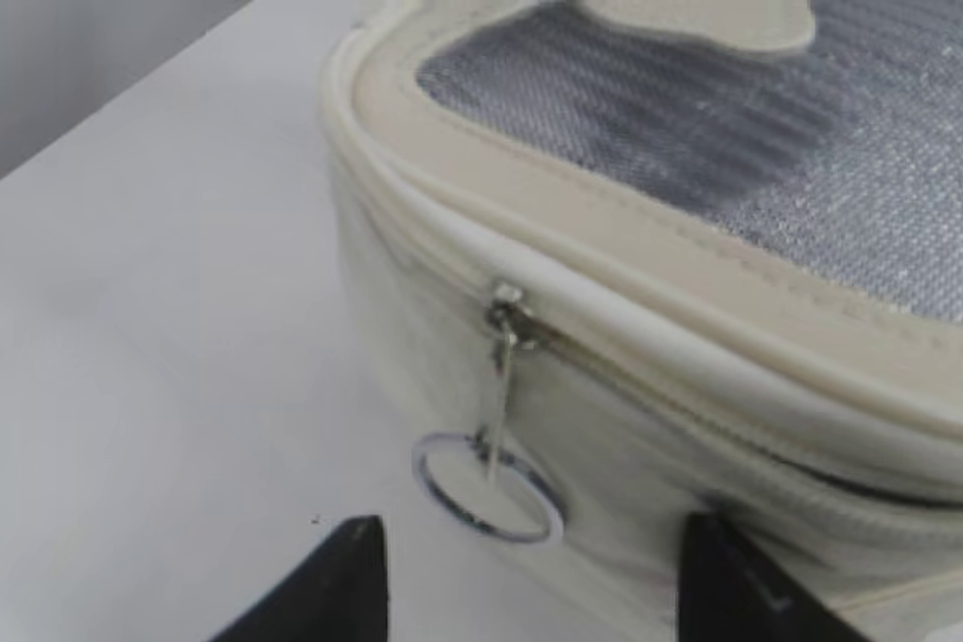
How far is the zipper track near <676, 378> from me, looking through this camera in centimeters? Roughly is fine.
10
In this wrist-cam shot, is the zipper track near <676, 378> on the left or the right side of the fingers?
right
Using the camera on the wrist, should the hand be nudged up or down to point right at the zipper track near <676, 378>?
up
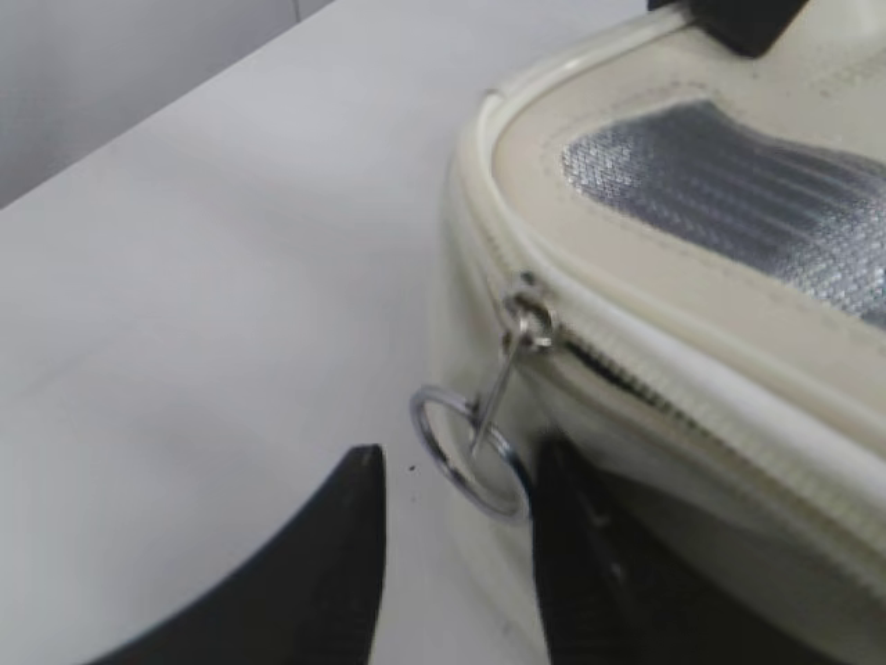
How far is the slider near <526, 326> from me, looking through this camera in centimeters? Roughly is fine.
10
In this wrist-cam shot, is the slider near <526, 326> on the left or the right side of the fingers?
right
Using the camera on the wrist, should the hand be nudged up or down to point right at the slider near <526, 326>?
up
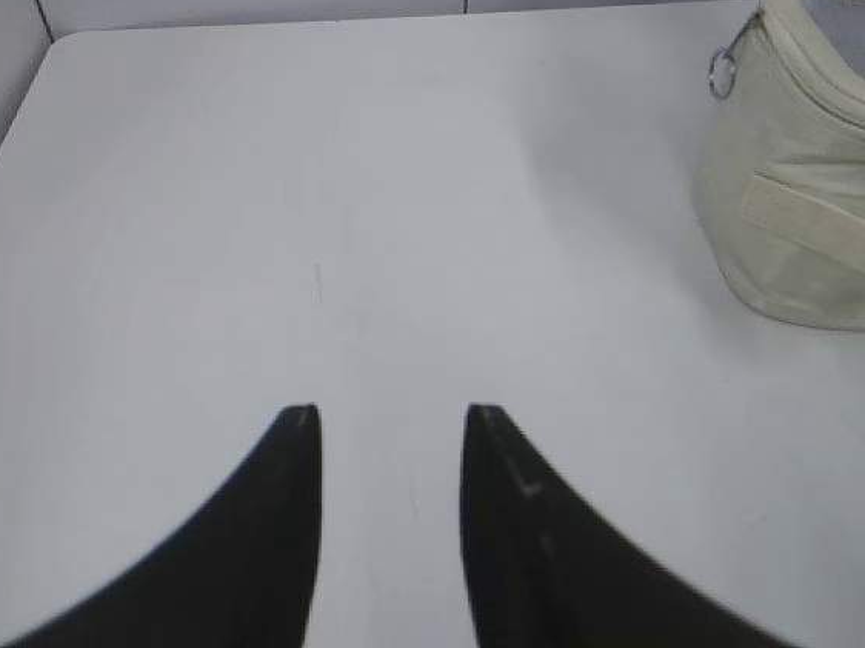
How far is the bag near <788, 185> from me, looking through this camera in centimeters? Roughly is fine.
40
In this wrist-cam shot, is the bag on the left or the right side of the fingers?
right
